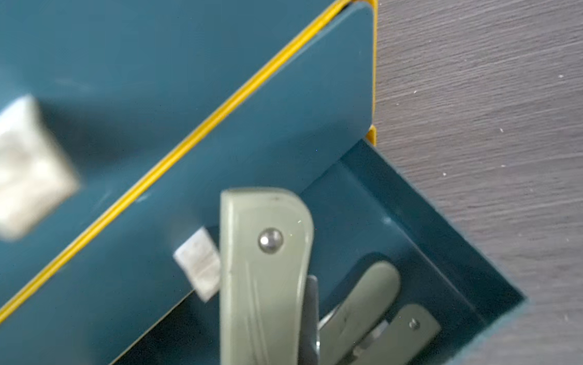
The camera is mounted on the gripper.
The point at [72, 132] sits 7.0 cm from the camera.
The estimated depth of the point at [416, 26] from the camera is 28.6 cm.
In this image, the point at [518, 1] is behind the point at [491, 180] by roughly 4.7 cm.
